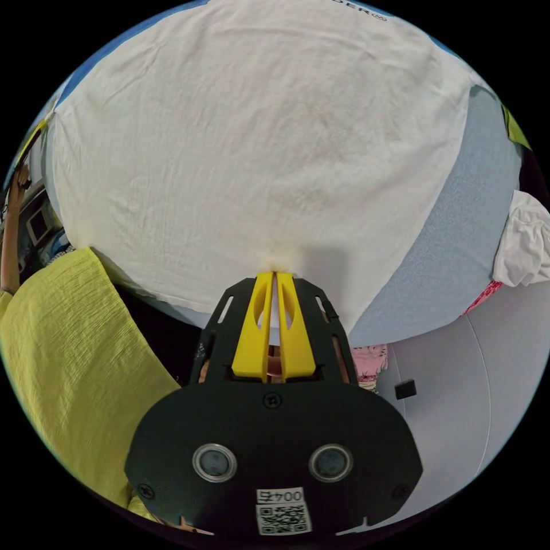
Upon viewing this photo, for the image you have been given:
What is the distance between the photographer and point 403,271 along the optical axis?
0.179m

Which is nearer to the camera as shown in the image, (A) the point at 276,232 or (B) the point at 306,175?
(B) the point at 306,175

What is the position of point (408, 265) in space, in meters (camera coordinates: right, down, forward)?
(0.178, -0.019, 0.170)

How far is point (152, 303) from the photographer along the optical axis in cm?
29.7

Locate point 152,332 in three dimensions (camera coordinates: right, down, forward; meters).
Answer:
(-0.279, 0.119, 0.284)

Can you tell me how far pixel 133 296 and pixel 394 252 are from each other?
49.1cm

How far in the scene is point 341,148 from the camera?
0.312ft

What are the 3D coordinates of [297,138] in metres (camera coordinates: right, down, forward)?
(0.016, -0.109, 0.095)

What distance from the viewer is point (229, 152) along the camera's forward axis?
10.5 centimetres

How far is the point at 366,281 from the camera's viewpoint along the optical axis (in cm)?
19.1

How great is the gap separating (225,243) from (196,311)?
0.607 feet

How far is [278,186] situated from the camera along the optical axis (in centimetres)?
12.4

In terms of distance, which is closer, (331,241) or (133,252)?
(331,241)

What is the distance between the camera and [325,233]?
0.152m

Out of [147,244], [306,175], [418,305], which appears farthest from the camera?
[418,305]

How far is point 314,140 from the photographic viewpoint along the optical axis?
94mm

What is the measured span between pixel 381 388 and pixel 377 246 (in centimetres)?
124.3

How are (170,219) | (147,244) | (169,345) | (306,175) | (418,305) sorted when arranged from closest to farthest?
(306,175), (170,219), (147,244), (418,305), (169,345)

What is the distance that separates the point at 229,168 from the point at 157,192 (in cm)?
8.8

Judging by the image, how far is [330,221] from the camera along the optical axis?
14.2 cm

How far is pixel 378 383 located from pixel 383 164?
1323mm

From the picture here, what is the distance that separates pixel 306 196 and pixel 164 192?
0.475ft
